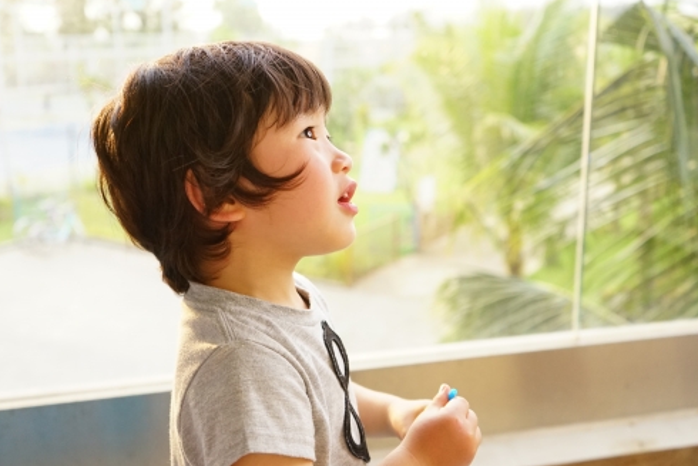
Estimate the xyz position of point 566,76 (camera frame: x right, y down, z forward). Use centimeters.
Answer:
(64, -46, 229)

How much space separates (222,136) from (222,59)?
8 cm

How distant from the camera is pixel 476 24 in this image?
2238 millimetres

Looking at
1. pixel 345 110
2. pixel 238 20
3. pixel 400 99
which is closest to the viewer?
pixel 238 20

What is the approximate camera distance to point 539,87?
2383 mm

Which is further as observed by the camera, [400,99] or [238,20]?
[400,99]

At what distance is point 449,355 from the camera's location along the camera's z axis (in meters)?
1.36

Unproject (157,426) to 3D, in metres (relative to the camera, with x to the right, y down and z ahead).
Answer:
(-0.30, 0.31, 1.23)

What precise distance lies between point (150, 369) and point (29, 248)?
0.96 feet

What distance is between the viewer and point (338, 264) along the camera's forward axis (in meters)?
1.65

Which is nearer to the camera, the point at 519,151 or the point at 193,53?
the point at 193,53

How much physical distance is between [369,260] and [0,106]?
0.83 m

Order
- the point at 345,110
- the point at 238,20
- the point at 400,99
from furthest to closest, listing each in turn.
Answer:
1. the point at 400,99
2. the point at 345,110
3. the point at 238,20

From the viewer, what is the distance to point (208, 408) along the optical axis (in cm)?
77

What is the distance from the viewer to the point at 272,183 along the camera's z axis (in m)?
0.81

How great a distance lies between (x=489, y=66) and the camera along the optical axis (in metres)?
2.48

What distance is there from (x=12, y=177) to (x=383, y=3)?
837 mm

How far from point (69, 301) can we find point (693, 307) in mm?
1173

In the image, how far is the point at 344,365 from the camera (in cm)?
93

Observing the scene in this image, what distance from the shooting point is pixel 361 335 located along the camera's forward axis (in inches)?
61.4

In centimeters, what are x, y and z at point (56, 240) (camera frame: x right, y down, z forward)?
(-48, 1, 126)

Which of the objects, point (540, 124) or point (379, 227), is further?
point (540, 124)

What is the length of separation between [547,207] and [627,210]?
0.38m
